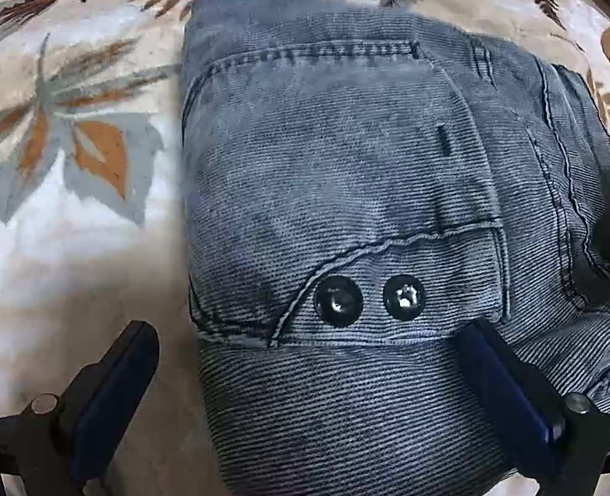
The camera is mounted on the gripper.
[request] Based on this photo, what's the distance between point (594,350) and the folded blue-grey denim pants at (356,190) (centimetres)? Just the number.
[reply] 9.7
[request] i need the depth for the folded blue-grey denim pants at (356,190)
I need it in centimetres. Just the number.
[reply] 11.6
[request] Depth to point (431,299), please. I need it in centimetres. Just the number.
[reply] 10.8
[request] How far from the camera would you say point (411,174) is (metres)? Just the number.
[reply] 0.119
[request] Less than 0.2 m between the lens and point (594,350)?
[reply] Yes.
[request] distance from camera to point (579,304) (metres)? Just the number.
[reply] 0.115
